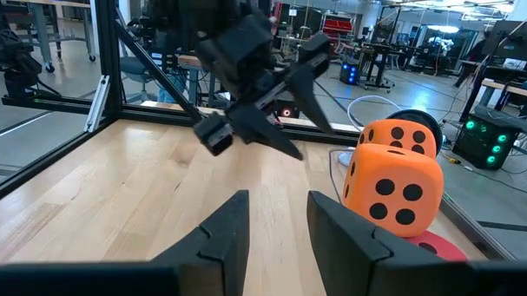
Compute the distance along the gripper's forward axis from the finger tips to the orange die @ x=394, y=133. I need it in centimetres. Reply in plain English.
The orange die @ x=394, y=133 is 24.0cm ahead.
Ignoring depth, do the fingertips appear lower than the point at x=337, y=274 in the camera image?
No.
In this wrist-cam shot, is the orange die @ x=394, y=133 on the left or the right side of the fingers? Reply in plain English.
That's right.
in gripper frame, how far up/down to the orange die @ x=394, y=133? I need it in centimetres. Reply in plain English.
Go 4.1cm down.
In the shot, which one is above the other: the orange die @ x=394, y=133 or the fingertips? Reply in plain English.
In the shot, the orange die @ x=394, y=133 is above the fingertips.
